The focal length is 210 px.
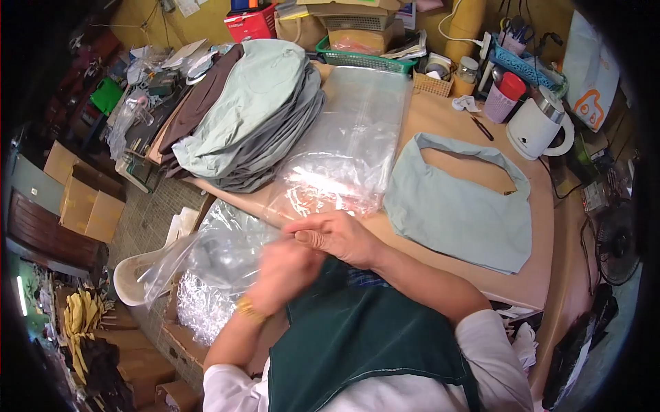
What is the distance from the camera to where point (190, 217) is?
3.060 ft

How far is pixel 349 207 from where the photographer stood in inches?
16.95

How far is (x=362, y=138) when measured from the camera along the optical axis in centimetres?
48.3

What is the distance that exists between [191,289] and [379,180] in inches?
27.89

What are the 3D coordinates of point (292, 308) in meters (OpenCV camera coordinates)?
(-0.082, 0.231, 0.452)

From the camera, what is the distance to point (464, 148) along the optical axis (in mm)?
414

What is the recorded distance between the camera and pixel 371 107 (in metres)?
0.51

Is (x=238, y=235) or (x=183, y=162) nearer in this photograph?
(x=183, y=162)

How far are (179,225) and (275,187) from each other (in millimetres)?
810

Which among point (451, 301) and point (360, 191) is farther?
point (360, 191)

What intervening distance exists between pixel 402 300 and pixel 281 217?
1.004ft

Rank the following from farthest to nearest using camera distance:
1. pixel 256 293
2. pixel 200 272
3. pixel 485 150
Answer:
1. pixel 200 272
2. pixel 485 150
3. pixel 256 293

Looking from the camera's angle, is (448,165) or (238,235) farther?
(238,235)

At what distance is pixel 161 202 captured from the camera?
1.52 metres

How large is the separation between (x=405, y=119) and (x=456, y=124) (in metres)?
0.16

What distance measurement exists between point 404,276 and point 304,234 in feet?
0.48

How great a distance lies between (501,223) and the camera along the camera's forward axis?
0.35 meters

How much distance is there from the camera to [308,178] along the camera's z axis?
47.2 cm

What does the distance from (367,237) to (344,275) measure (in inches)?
8.39

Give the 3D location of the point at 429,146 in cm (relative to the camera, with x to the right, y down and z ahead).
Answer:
(25.3, -15.6, 46.4)

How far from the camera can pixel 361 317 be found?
246 millimetres

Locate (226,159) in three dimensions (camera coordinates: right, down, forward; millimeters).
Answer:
(-198, -98, 375)

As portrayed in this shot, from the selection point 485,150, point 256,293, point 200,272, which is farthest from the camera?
point 200,272
